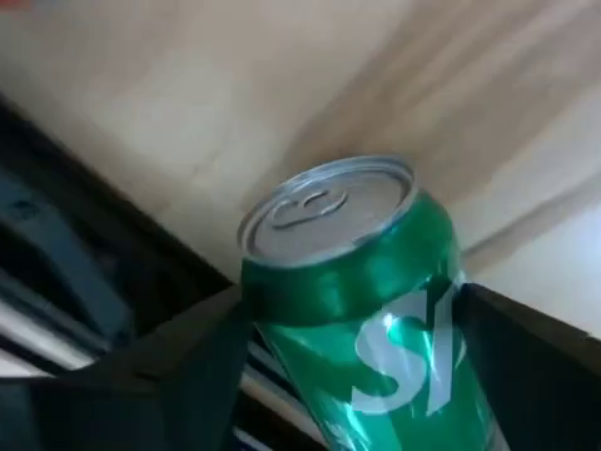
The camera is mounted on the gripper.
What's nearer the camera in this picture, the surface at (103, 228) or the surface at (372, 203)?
the surface at (372, 203)

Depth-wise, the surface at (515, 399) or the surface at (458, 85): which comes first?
the surface at (515, 399)

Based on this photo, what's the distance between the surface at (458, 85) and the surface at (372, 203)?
approx. 4.7 cm

